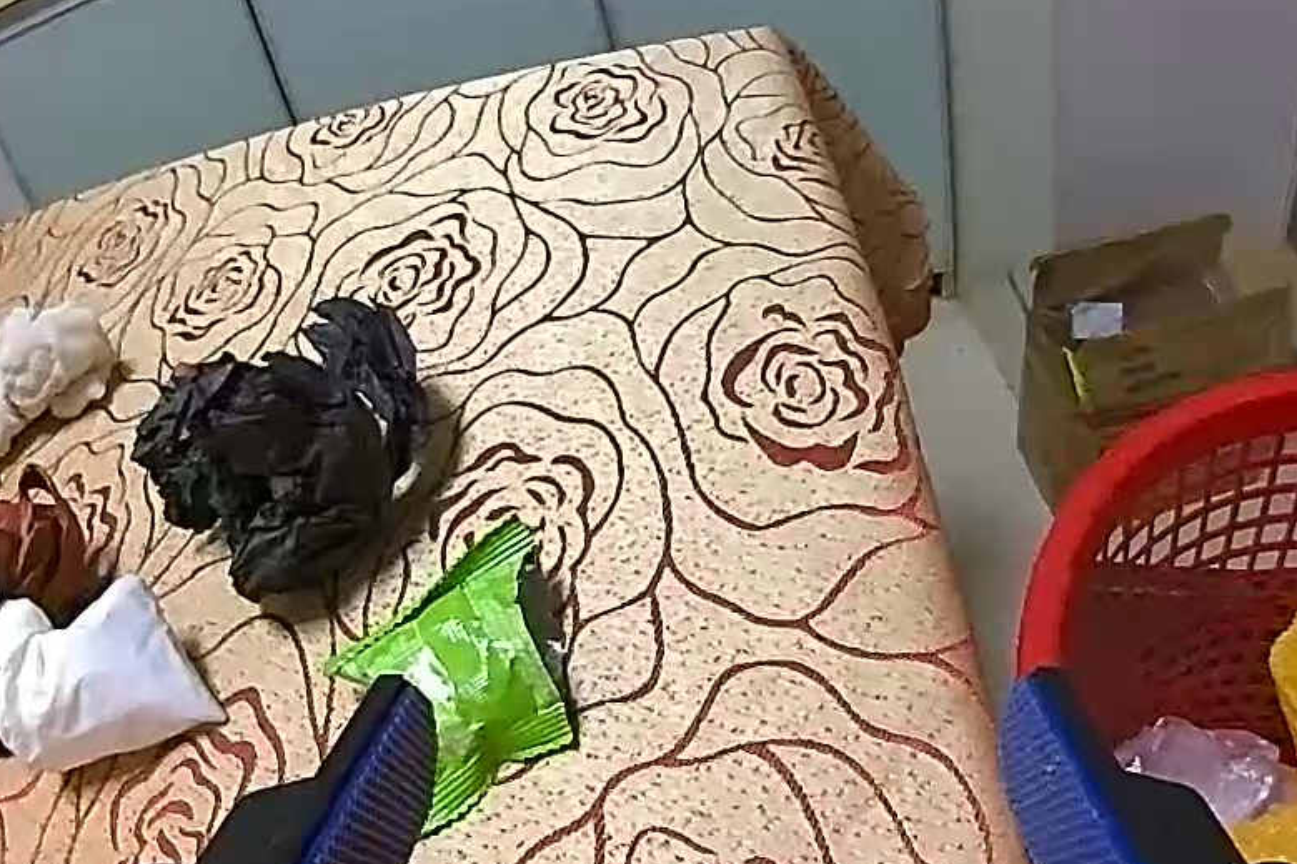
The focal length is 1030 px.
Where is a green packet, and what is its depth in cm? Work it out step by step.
Position in the image: (463, 648)
Edge pixels: (427, 594), (523, 760)
Size in the image = √((523 − 427)² + (760 − 594)²) = 192 px
Real size ≈ 4.5 cm
Distance from the camera = focal length × real size / size in the image = 1030 × 4.5 / 192 = 24.1 cm
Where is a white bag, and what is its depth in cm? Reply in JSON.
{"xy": [84, 693], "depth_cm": 21.7}
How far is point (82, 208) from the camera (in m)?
0.504
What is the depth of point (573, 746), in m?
0.225
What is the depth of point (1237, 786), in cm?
29.2
